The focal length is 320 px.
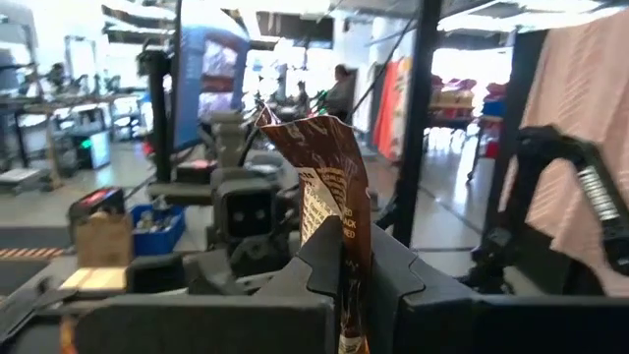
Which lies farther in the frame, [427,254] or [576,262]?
[427,254]

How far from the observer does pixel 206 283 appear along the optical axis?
22.3cm

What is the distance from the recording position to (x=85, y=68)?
4.296 meters

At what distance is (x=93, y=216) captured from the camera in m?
2.065

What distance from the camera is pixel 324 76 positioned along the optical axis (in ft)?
16.320

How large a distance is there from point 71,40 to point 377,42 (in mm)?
4340

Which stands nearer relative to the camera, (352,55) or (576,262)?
(576,262)

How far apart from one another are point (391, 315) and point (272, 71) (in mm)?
4994

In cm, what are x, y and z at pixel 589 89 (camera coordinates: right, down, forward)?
(154.2, -51.1, 178.5)

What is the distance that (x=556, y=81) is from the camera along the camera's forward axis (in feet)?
6.425

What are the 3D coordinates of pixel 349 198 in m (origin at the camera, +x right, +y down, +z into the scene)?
(0.009, 0.005, 0.091)

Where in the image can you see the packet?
(329, 212)

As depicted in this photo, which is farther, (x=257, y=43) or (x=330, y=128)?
(x=257, y=43)

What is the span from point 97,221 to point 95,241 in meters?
0.135

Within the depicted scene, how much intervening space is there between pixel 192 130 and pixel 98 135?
435.9cm

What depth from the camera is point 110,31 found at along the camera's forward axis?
4.406 m

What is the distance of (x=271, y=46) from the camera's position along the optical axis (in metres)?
4.696

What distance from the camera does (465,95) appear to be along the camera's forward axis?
4721 mm
